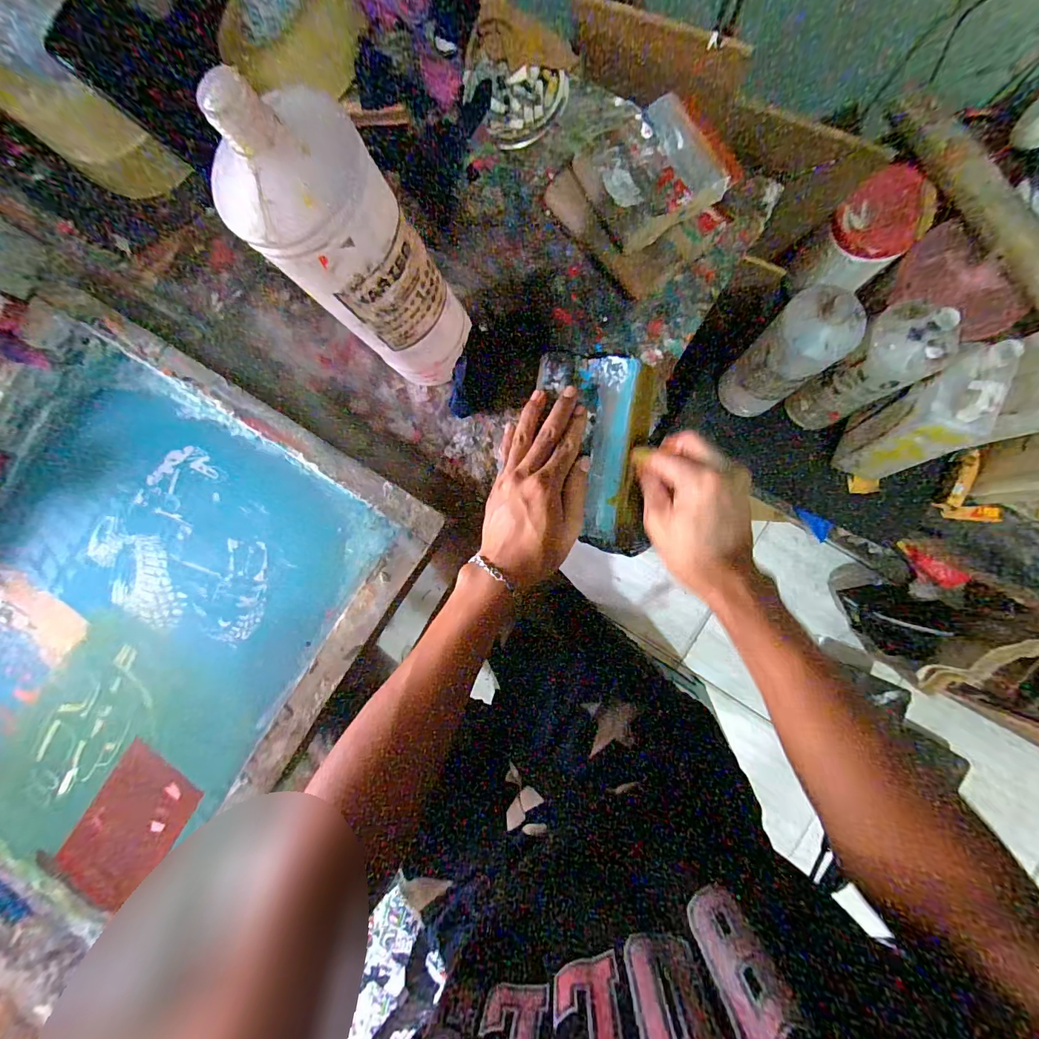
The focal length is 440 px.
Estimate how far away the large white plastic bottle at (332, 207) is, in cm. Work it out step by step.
Opposite edges: (223, 64), (415, 385)
Actual span ≈ 24.6 cm
Span in the image = √((415 − 223)² + (385 − 64)²) = 374 px
Depth = focal length × actual span ÷ span in the image = 440 × 24.6 ÷ 374 = 28.9 cm
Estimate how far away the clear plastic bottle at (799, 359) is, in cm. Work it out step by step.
Opposite edges: (724, 408), (856, 296)
Actual span ≈ 21.7 cm
Span in the image = √((856 − 724)² + (408 − 296)²) = 173 px
Depth = focal length × actual span ÷ span in the image = 440 × 21.7 ÷ 173 = 55.2 cm
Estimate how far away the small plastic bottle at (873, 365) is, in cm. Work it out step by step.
Opposite edges: (784, 405), (959, 315)
Actual span ≈ 23.7 cm
Span in the image = √((959 − 784)² + (405 − 315)²) = 197 px
Depth = focal length × actual span ÷ span in the image = 440 × 23.7 ÷ 197 = 52.9 cm
